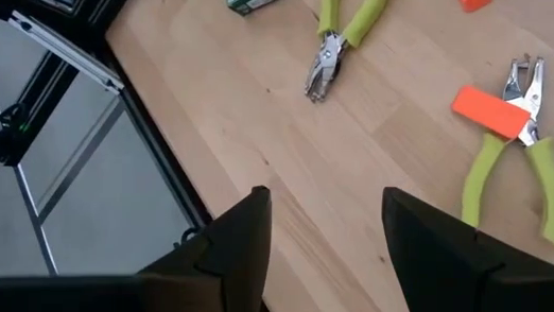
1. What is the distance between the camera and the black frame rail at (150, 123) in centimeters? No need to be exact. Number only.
46
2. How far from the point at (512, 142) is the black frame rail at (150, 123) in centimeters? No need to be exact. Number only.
40
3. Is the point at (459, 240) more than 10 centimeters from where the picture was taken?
No
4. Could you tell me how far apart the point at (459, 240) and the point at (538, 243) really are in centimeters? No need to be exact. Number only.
22
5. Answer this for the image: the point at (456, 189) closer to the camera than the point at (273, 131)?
Yes
